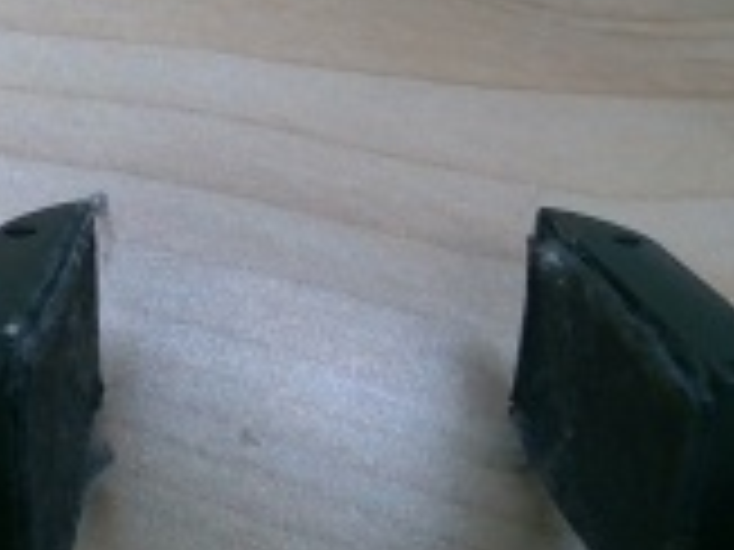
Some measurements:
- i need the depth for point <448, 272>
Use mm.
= 120
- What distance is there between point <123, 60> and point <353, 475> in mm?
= 63
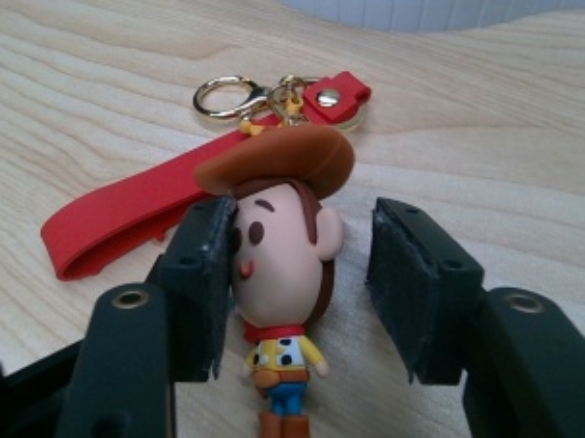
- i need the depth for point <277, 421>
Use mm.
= 80
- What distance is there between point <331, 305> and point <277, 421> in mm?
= 36
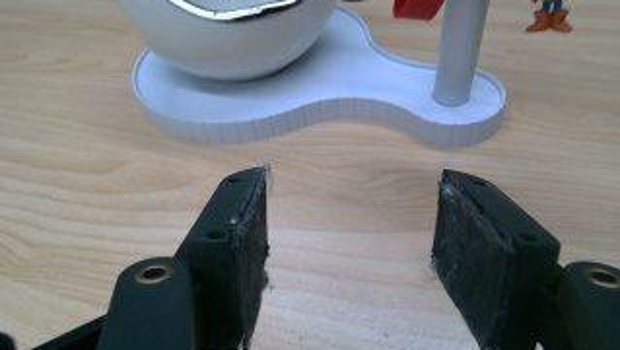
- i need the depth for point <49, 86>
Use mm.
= 332
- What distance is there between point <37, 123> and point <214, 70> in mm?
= 147
